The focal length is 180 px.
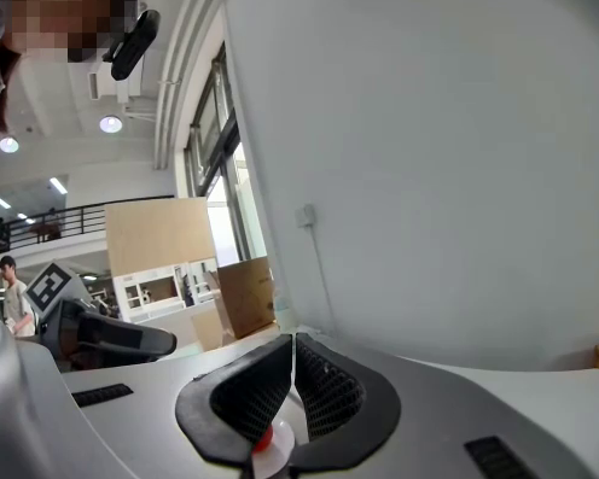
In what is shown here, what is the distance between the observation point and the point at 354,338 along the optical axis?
674mm

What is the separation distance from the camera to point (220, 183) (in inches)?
105.76

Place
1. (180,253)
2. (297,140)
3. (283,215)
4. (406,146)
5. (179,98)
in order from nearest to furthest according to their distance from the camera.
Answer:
1. (406,146)
2. (297,140)
3. (283,215)
4. (180,253)
5. (179,98)

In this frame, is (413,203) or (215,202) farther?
(215,202)

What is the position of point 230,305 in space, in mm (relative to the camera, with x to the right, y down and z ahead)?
(-391, 375, 949)

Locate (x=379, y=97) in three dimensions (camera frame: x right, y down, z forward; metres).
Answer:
(0.253, -0.447, 0.466)

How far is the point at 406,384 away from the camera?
30.6 centimetres

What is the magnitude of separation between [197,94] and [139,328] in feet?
14.244

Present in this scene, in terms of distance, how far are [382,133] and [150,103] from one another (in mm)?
5310

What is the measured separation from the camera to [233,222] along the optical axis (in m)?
2.011

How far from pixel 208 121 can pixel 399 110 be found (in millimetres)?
3589

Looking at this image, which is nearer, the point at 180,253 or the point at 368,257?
the point at 368,257

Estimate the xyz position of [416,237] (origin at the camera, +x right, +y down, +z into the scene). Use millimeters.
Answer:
(332, -9, 472)

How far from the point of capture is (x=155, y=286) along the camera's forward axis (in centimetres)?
273.7

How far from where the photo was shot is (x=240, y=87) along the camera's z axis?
1.077m

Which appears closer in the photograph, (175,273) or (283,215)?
(283,215)

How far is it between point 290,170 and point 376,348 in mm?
836

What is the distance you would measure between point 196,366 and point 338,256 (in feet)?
2.417

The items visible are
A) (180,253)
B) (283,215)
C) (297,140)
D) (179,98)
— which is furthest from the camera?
(179,98)

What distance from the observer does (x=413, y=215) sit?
1.541 ft

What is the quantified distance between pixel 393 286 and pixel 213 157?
8.568 ft

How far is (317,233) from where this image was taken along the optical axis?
76.2 centimetres

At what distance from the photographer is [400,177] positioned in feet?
1.582
